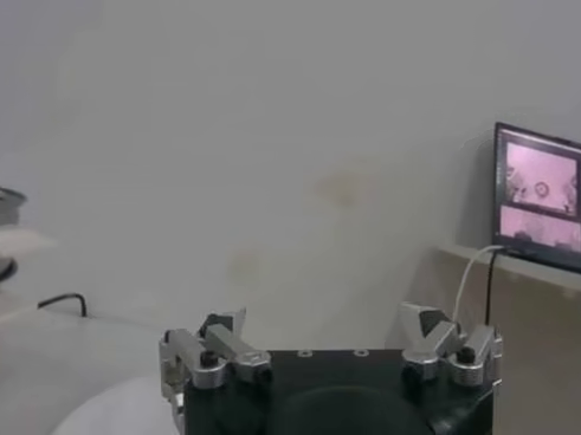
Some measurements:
### Camera-to-spot at (523, 76) range?
Approximately 777 mm.

### What is the depth value of the spot at (176, 215)?
Around 699 mm.

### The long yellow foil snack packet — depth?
I can't see the long yellow foil snack packet here.

